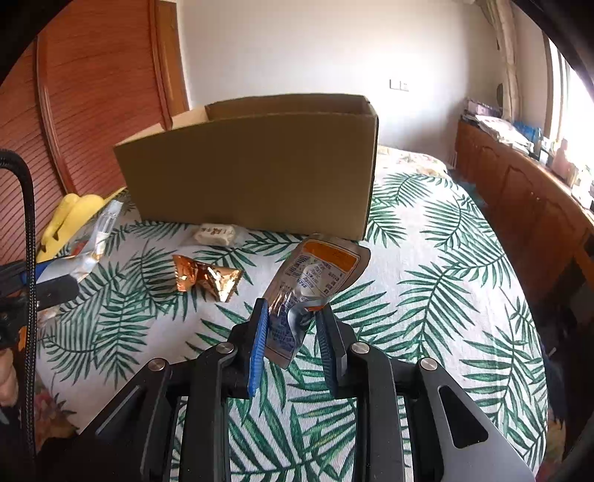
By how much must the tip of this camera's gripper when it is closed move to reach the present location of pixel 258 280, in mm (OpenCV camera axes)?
(-29, -7, 64)

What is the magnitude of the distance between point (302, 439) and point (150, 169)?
0.287m

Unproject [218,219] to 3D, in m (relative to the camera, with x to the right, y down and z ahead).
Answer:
(-0.081, -0.030, 0.247)

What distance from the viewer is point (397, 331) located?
14.6 centimetres

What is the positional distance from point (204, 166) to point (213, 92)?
83.72 inches

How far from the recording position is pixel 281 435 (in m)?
0.100

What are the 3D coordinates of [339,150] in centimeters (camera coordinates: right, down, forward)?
(3.7, -7.3, 16.3)

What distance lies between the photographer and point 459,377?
0.107 meters

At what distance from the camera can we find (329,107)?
0.326 m

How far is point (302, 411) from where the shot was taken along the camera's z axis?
4.40 inches

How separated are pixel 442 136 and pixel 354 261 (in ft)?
7.142

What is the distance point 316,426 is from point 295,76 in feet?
6.802

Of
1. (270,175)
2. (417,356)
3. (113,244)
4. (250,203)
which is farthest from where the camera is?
(113,244)

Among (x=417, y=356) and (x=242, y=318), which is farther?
(x=242, y=318)

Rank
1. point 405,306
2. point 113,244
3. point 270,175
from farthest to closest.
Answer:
point 113,244 > point 270,175 > point 405,306

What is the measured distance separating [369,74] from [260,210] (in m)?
1.891

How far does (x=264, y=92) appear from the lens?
1.658 metres

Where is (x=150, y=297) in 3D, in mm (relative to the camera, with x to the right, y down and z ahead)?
(-133, 49, 184)

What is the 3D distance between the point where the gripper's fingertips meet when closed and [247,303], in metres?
0.060

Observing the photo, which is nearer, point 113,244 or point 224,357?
point 224,357

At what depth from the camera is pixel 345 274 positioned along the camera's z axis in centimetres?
10.9

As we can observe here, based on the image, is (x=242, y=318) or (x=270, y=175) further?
(x=270, y=175)

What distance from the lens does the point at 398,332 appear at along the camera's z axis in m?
0.146

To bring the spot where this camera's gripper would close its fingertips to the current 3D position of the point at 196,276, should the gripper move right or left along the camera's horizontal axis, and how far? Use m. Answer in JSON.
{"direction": "left", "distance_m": 0.081}

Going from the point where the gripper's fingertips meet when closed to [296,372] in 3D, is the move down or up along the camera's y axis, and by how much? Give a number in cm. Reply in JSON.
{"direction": "down", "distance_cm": 4.5}

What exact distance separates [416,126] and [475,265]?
6.412 ft

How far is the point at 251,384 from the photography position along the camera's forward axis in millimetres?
66
